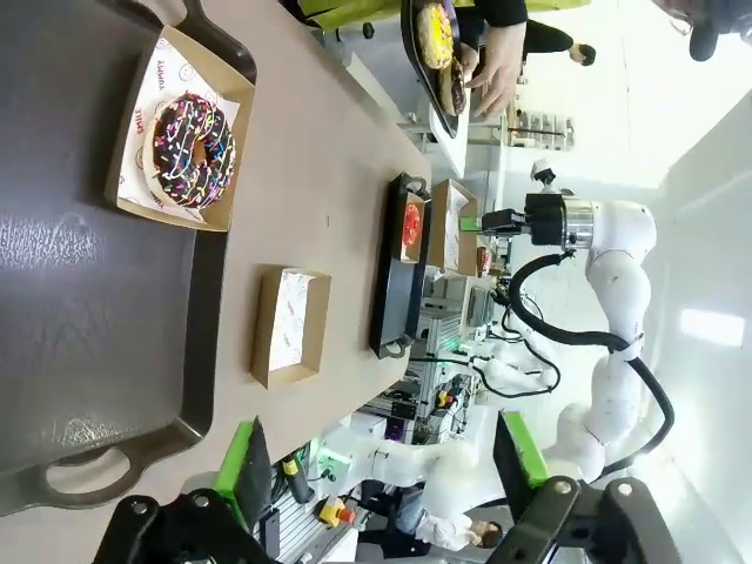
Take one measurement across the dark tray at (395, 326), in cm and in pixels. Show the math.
True size ≈ 40.2 cm
Opposite edges: (390, 356), (412, 178)
Size in pixels = √((412 - 390)² + (356 - 178)²) = 179 px
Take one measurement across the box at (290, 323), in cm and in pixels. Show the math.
True size ≈ 15.1 cm
Opposite edges: (283, 384), (297, 268)
Size in pixels = √((297 - 283)² + (384 - 268)²) = 117 px
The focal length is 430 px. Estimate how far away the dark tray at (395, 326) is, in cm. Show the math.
Depth = focal length · true size / size in pixels = 430 · 40.2 / 179 = 96.6 cm
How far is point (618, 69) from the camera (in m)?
3.395
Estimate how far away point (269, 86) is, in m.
0.438
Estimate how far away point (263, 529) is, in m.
0.798
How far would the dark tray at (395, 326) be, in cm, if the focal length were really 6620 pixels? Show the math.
Depth = focal length · true size / size in pixels = 6620 · 40.2 / 179 = 1486.7 cm
